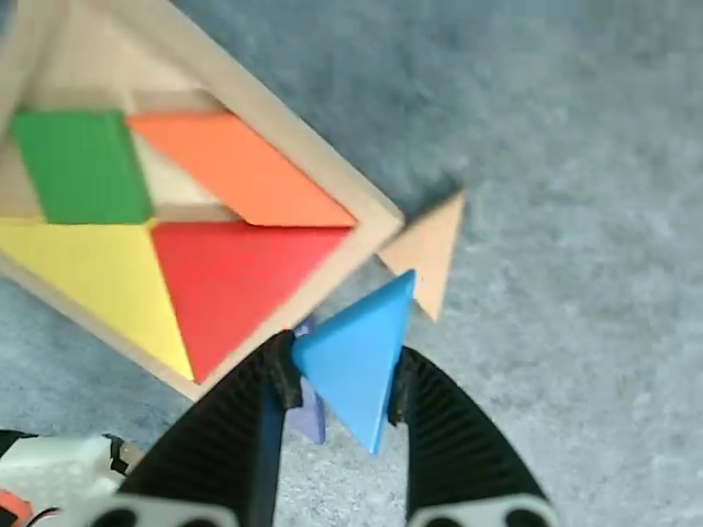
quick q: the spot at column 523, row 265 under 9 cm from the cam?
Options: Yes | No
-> No
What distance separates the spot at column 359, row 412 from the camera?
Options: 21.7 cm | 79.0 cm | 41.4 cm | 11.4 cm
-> 11.4 cm
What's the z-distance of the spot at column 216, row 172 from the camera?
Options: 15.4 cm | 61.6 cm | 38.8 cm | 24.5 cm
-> 15.4 cm
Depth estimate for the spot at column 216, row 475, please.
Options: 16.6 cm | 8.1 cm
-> 8.1 cm
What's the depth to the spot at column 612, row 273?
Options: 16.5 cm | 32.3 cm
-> 16.5 cm
